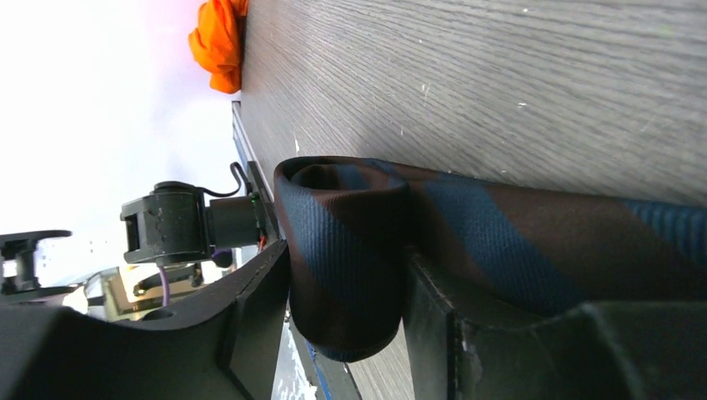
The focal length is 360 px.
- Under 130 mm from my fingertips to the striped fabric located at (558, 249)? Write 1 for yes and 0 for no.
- 1
